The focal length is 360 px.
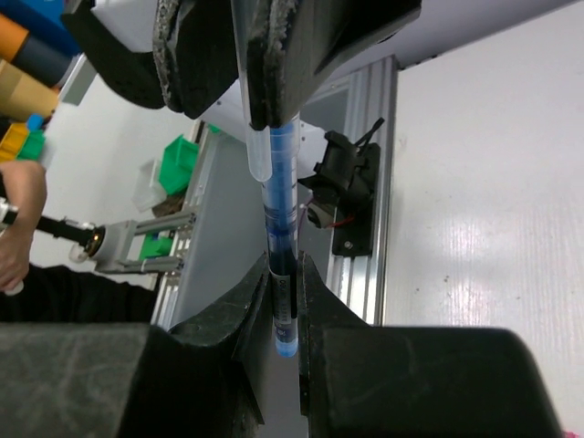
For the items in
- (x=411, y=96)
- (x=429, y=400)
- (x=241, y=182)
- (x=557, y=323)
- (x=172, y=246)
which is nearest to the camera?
(x=429, y=400)

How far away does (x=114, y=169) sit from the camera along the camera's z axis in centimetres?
200.3

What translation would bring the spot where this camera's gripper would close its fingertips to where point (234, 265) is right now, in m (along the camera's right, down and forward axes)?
(-0.125, 0.082, 0.586)

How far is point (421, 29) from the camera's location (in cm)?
61.6

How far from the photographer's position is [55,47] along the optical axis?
83.22 inches

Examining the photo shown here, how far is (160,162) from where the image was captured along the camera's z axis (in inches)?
50.73

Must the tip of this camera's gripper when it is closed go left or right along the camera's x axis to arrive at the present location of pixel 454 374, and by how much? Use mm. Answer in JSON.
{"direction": "right", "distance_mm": 19}

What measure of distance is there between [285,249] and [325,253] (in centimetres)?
49.4

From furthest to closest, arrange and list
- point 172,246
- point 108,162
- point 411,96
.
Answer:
1. point 108,162
2. point 172,246
3. point 411,96

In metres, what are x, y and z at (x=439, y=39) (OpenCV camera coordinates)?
(0.249, -0.314, 0.628)

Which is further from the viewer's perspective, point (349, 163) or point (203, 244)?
point (203, 244)

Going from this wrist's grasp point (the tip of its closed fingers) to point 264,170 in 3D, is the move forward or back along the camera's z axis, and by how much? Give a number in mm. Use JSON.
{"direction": "back", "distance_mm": 58}

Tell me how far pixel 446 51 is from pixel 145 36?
0.54 meters

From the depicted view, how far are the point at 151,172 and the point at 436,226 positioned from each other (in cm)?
111.4

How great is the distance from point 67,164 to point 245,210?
1695 millimetres

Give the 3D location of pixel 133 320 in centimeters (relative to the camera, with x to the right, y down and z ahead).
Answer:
(-46.8, 29.4, 100.9)

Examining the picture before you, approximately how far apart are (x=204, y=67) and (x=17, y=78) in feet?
8.52

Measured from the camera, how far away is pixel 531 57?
1.661ft

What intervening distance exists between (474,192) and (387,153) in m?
0.16

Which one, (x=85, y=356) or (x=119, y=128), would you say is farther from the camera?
(x=119, y=128)

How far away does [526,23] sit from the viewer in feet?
1.75

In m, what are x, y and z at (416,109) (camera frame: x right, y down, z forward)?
(0.199, -0.182, 0.602)

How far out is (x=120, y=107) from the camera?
86.12 inches

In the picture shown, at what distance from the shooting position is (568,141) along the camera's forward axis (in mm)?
436

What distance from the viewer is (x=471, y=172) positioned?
1.638ft

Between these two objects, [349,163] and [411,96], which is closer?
[349,163]

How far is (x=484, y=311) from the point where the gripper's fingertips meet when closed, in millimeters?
367
